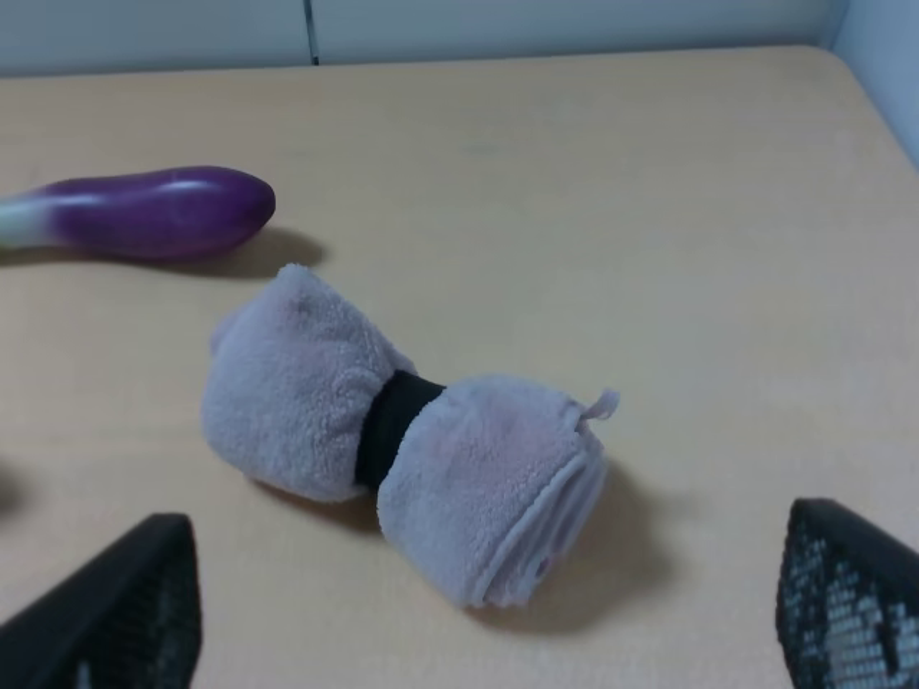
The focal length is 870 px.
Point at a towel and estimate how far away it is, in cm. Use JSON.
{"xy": [483, 467], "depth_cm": 34.0}
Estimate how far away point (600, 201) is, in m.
0.57
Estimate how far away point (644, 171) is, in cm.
59.4
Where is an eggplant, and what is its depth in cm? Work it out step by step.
Pixel: (177, 214)
Opposite edges: (137, 174), (137, 259)
Span in pixels = 259 - 174 = 85 px
Physical span ≈ 4.8 cm
Depth = focal length * physical span / span in pixels = 870 * 4.8 / 85 = 49.1 cm
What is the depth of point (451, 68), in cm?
68.5
